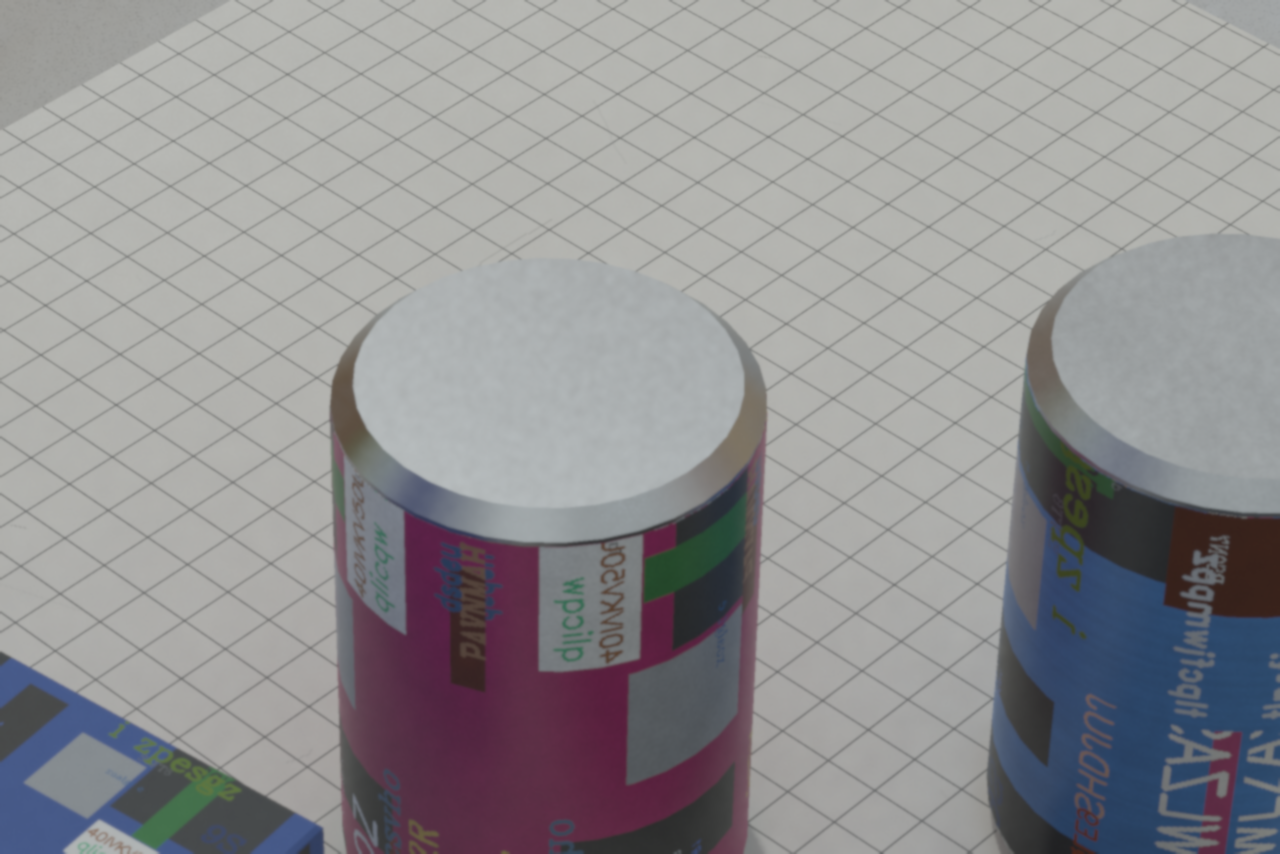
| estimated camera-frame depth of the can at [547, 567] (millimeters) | 770 |
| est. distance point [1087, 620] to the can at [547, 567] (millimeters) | 99 |
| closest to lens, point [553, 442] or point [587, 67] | point [553, 442] |
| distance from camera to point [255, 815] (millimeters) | 734 |
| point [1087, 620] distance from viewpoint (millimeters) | 805 |
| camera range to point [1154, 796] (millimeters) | 821 |
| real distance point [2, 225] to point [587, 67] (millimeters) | 138 |
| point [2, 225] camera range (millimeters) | 1000 |
